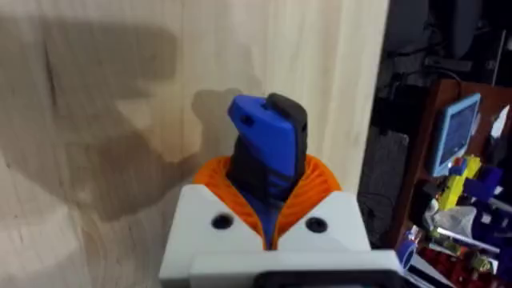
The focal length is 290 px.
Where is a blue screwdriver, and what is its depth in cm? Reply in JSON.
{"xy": [268, 152], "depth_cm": 15.8}
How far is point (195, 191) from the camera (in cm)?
14.1
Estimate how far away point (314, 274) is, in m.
0.096
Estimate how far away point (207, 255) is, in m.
0.102
